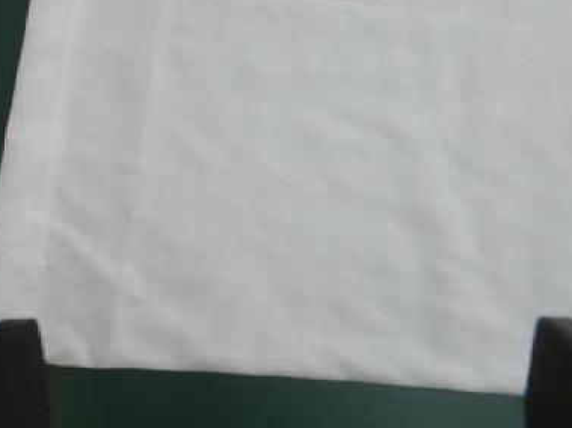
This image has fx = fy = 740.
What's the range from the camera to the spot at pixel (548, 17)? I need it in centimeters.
32.5cm

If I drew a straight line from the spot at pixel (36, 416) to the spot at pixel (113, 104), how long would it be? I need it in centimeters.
20.7cm

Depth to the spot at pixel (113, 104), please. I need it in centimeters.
30.6cm

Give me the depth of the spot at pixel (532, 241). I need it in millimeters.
305mm

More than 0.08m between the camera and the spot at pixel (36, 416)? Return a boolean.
true

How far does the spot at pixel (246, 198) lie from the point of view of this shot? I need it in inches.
11.8in

